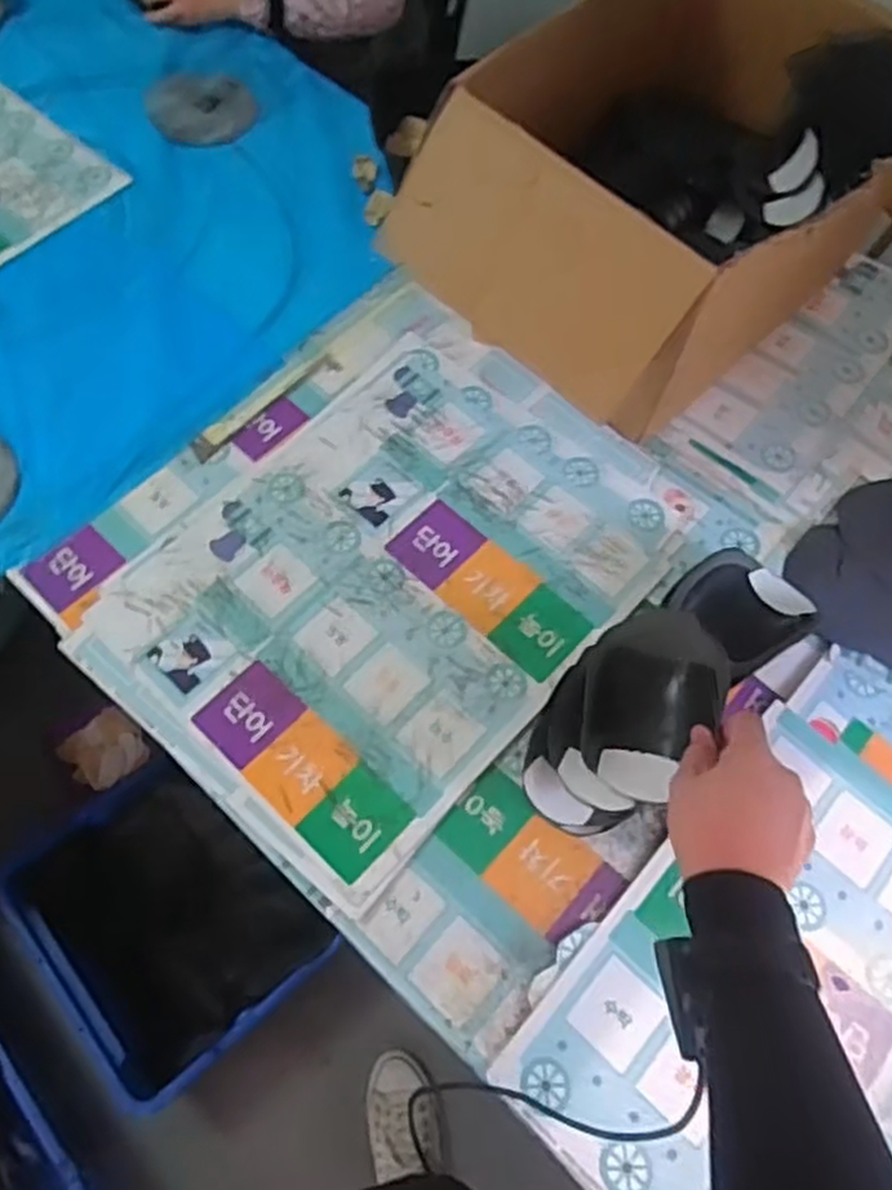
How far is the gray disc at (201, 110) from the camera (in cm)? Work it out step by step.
Endpoints: (146, 110), (258, 110)
True span ≈ 15.9 cm
Span in the image = 258 − 146 = 112 px
Focal length ≈ 830 px
Distance from the camera = focal length × true span / span in the image = 830 × 15.9 / 112 = 117.8 cm
